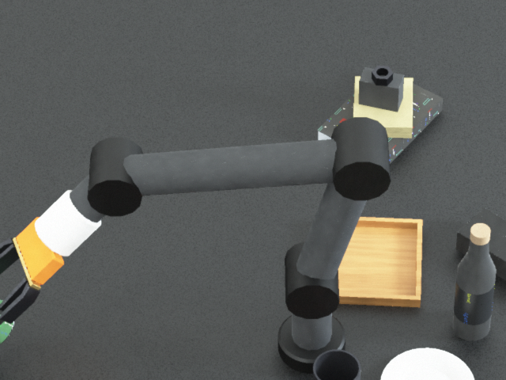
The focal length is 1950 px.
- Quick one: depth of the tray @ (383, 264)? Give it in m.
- approx. 3.21 metres
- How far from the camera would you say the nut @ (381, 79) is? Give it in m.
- approx. 3.33 metres
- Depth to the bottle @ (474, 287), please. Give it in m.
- approx. 3.01 metres
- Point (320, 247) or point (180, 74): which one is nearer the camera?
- point (320, 247)
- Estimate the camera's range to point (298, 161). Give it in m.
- approx. 2.78 metres
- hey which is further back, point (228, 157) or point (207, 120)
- point (207, 120)
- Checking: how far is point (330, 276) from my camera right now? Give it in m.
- approx. 2.93 metres
